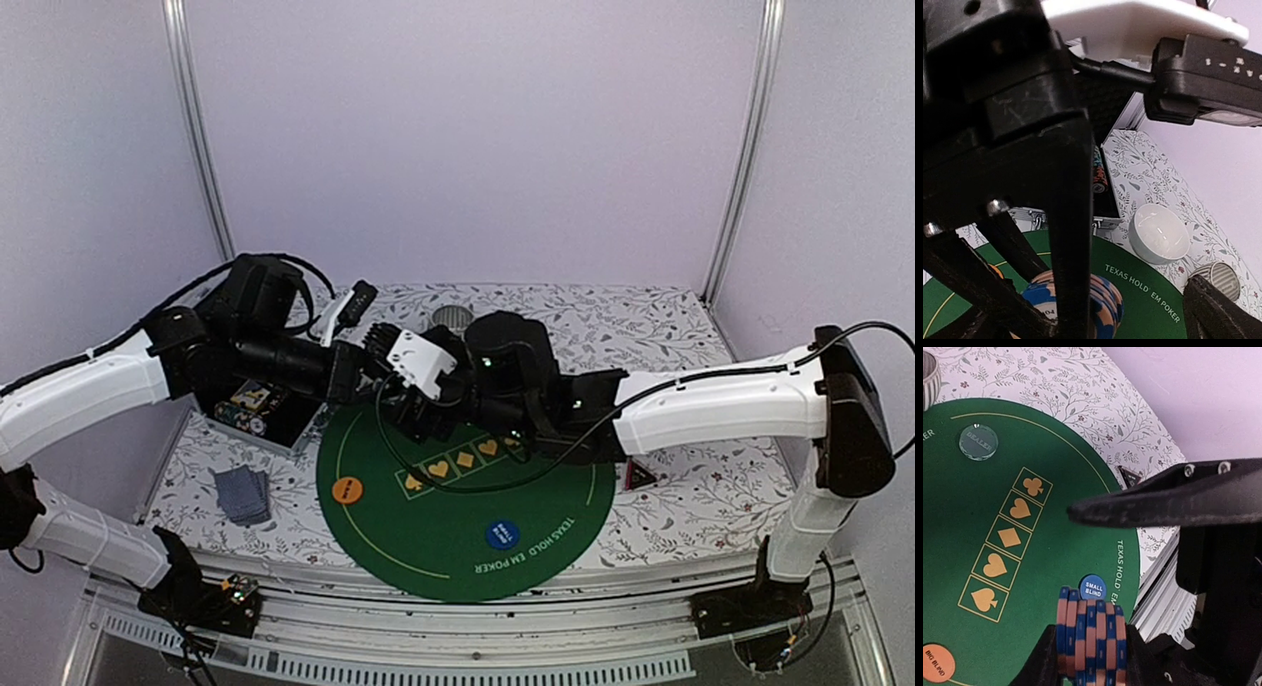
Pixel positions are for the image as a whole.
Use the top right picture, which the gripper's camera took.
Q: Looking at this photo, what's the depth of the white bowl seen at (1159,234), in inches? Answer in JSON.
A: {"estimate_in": 17.0}
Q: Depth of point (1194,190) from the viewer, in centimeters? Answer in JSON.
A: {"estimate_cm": 64.9}
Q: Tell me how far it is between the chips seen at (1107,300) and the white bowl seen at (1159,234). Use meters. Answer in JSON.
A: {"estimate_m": 0.380}
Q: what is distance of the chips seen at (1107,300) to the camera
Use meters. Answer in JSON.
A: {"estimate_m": 0.078}
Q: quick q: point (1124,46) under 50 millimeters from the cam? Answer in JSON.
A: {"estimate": false}
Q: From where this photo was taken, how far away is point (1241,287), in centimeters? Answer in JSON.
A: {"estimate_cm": 44.4}
